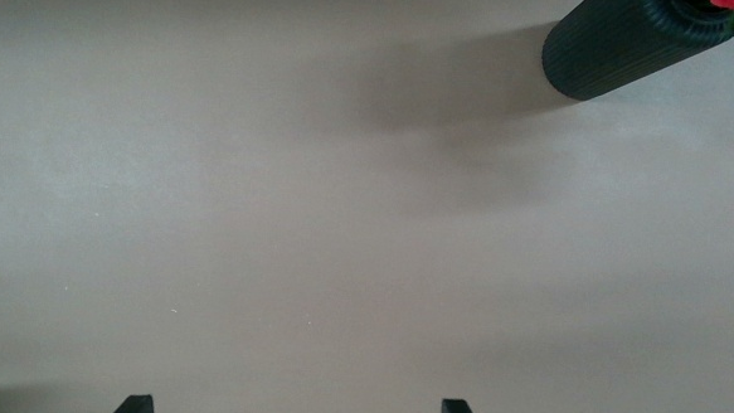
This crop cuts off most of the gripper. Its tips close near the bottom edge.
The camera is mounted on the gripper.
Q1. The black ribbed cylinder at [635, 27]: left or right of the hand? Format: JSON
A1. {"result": "right"}

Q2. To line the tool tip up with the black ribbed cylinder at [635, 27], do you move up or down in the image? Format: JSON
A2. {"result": "up"}

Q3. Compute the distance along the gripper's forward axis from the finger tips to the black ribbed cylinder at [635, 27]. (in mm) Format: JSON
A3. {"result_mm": 247}

